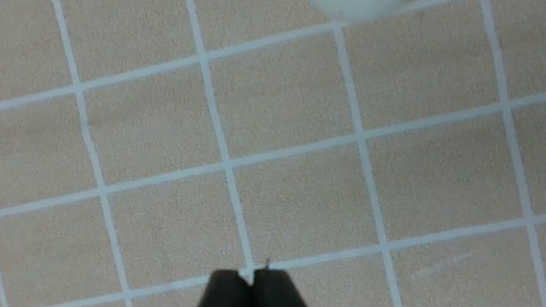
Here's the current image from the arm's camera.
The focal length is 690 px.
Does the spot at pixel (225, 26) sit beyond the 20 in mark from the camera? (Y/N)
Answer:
N
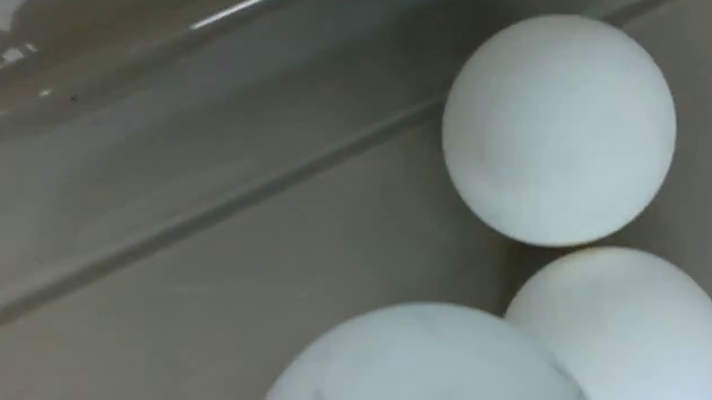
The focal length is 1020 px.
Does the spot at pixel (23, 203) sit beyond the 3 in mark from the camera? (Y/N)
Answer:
Y
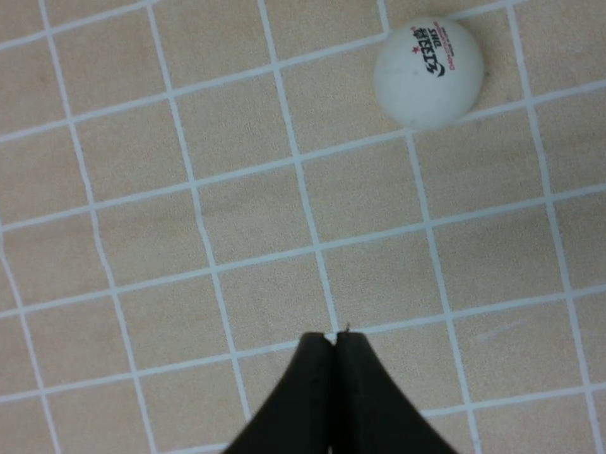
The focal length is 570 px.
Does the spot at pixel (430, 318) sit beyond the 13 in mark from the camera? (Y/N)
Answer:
N
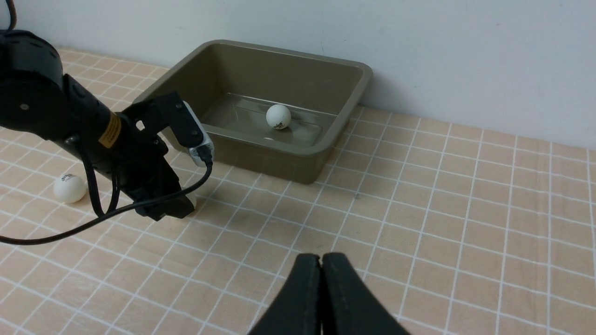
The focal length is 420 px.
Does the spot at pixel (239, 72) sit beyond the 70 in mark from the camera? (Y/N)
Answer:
N
